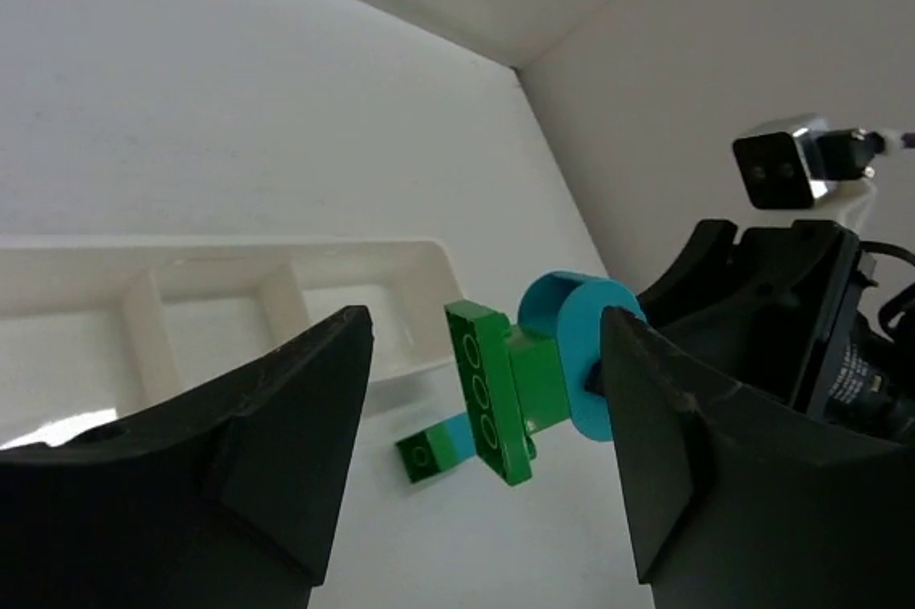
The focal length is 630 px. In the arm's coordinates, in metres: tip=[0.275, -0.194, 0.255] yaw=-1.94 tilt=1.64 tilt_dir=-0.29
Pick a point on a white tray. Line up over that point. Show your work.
White tray: at (116, 325)
Where the gripper would land: (83, 569)
Error right in the picture ~ -0.038 m, ignoring height (the point only appears right of the landing spot because of the viewpoint)
Error up in the picture ~ 0.111 m
Picture right, in the arm's axes = (cos(yaw), sin(yaw)) = (cos(-1.94), sin(-1.94)) = (-0.361, -0.933)
Picture up, in the arm's axes = (-sin(yaw), cos(yaw)) = (0.933, -0.361)
Move = error right * picture right + error up * picture up = -0.038 * (-0.361, -0.933) + 0.111 * (0.933, -0.361) = (0.117, -0.005) m
New position = tip + move = (0.275, -0.194) + (0.117, -0.005) = (0.392, -0.199) m
Length of the move = sqrt(0.117**2 + (-0.005)**2) = 0.117 m
Lined up before the move (within 0.02 m)? 0.117 >= 0.02, so no
